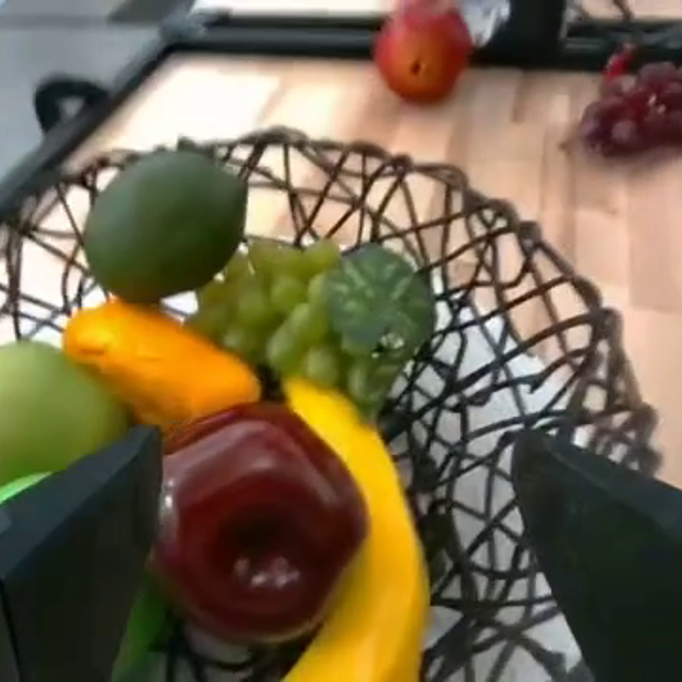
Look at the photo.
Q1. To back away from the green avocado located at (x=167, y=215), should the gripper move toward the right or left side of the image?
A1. right

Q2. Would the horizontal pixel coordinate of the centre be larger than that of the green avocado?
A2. yes

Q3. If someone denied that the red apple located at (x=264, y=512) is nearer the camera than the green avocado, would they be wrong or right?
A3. wrong

